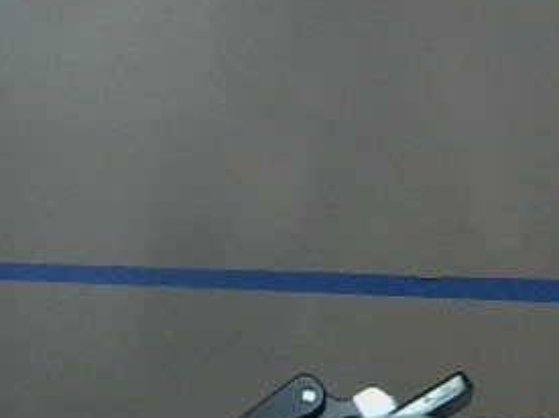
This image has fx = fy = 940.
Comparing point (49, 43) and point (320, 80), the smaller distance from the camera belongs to point (320, 80).
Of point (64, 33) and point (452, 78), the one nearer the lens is point (452, 78).
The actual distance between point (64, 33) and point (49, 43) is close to 0.012 m.
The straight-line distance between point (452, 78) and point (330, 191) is 0.083 m.
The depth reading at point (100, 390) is 0.521 m.
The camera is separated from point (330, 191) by 0.470 m.
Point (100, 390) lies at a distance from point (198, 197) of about 0.116 m.
